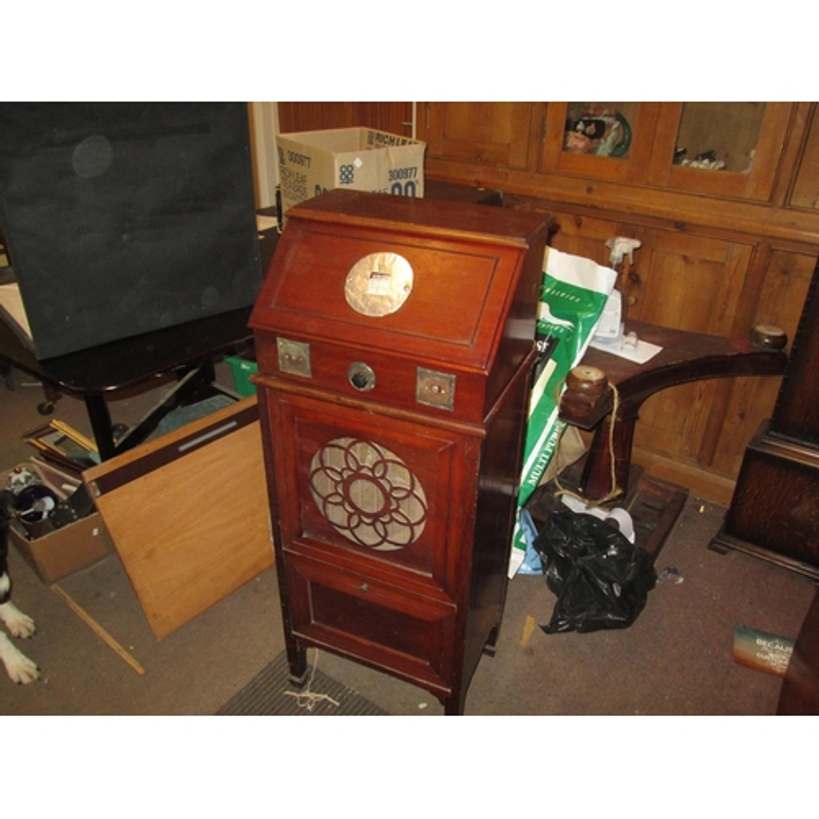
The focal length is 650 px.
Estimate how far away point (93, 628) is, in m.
1.89
